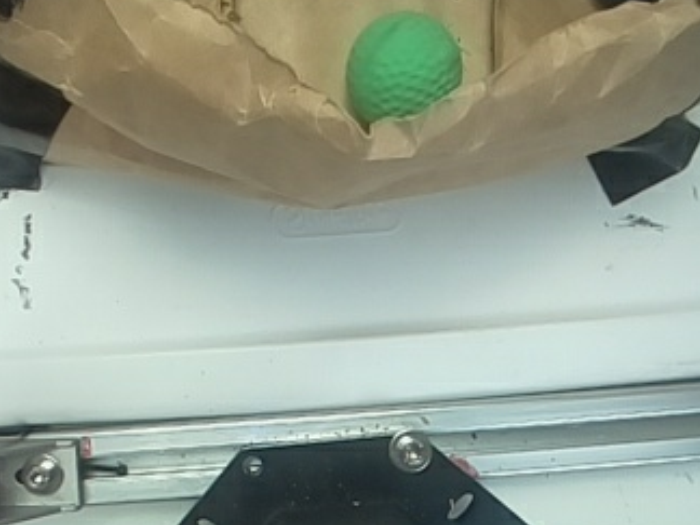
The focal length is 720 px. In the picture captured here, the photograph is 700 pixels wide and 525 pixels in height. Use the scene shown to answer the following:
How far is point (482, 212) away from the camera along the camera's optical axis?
29.6 centimetres

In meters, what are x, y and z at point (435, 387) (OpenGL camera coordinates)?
(0.034, -0.049, -0.286)

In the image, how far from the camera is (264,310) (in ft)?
0.935

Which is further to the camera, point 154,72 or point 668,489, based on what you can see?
point 668,489

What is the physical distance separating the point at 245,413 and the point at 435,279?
9.3cm

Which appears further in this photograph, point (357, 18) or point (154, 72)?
point (357, 18)

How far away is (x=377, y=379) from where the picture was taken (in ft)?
0.934

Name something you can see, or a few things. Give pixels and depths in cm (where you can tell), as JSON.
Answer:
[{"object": "ball", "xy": [405, 63], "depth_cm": 27.7}, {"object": "metal rail", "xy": [459, 443]}, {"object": "white tray", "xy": [353, 305], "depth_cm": 28.8}]

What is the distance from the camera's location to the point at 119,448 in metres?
0.275

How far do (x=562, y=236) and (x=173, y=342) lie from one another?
0.527 feet

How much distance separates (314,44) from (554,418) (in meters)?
0.175

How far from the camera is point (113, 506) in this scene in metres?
0.276

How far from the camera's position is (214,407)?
279 mm

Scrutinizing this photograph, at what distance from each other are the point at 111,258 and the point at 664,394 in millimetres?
228

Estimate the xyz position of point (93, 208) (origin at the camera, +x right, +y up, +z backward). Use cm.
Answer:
(-10.3, 2.3, -28.4)

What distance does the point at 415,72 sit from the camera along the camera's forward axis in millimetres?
277

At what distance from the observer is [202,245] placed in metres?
0.286
